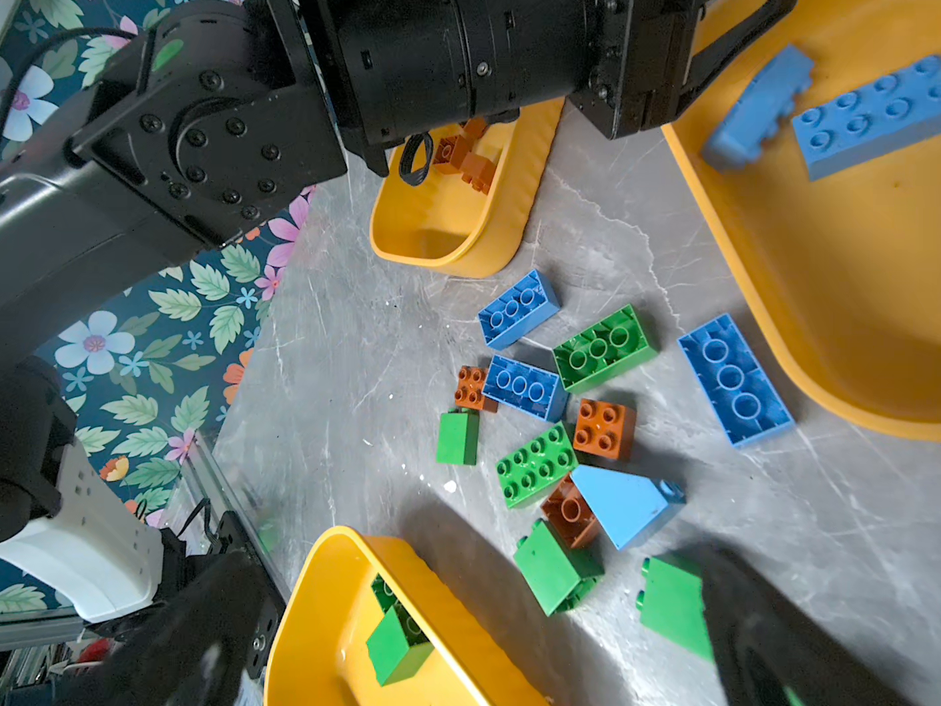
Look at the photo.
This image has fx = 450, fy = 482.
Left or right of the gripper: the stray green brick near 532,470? right
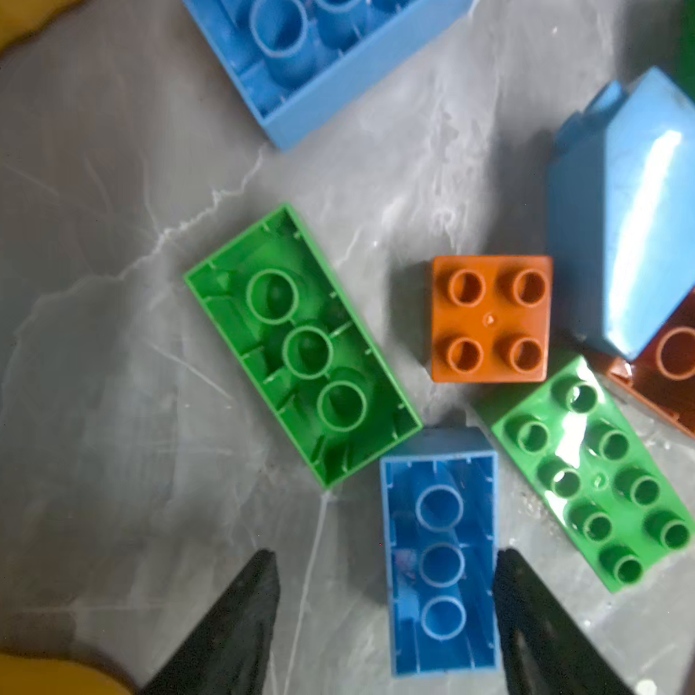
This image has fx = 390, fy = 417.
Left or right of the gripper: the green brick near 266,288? left
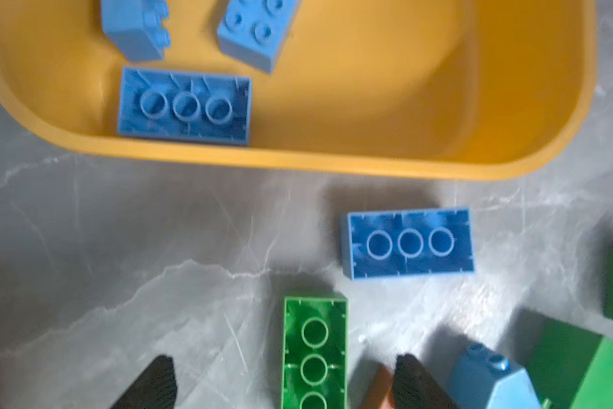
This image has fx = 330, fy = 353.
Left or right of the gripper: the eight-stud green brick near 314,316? right
